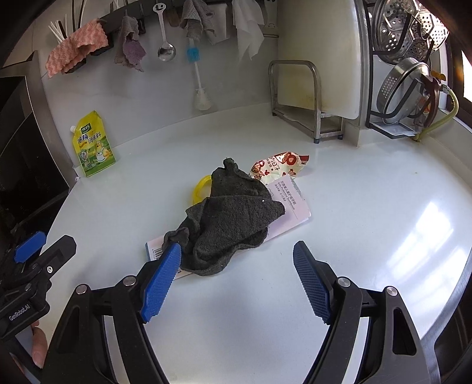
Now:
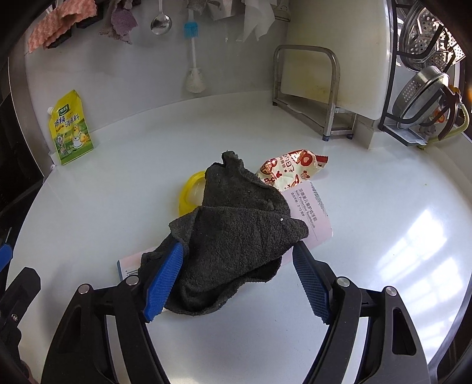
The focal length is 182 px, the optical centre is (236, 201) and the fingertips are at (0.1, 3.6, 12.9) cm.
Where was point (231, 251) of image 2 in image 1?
[228, 223]
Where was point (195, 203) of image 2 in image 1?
[204, 196]
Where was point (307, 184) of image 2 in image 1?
[287, 177]
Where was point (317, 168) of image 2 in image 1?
[301, 166]
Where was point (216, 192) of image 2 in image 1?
[219, 187]
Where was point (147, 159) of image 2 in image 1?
[165, 169]
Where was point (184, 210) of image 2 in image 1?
[197, 201]
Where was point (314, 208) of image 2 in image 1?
[293, 194]
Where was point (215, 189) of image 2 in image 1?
[218, 185]
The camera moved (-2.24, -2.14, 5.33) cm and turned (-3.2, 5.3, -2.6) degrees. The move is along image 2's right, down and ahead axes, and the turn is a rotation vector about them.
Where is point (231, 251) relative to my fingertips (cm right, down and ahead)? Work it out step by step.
Match in image 1: (228, 223)
Lens distortion: small
Without the rotation = (228, 223) rotated by (3.2, -5.3, 2.6) degrees = (210, 212)
Shift in y = 212 − 251 = -39 px
Pixels from centre = 212 − 201 = 11 px
Depth = (focal length × move down − pixels from centre × move ahead) ÷ shift = (182 × (-2.14) − 11 × 5.33) ÷ (-39) = (-389.48 − 58.63) ÷ (-39) = -448.11 ÷ (-39) = 11.5 cm
Right of the camera = (x − centre x) × depth ÷ focal length = (231 − 236) × 11.5 ÷ 182 = -0.3 cm
Down from the camera = (y − centre y) × depth ÷ focal length = (251 − 201) × 11.5 ÷ 182 = 3.2 cm
Offset = (right, down, depth) − fingertips = (-0.3, 3.2, 11.5) − (0.1, 3.6, 12.9) = (-0.4, -0.4, -1.4) cm
Between the fingers? yes
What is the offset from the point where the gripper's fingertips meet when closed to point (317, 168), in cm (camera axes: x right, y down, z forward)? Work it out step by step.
Match in image 1: (301, 166)
Lens distortion: too large to triangulate
Depth ≈ 19.1 cm
Right of the camera ≈ 9.3 cm
Down from the camera ≈ -3.7 cm
Offset = (right, down, depth) − fingertips = (9.3, -3.7, 19.1) − (0.1, 3.6, 12.9) = (9.2, -7.3, 6.2) cm
Between the fingers? no
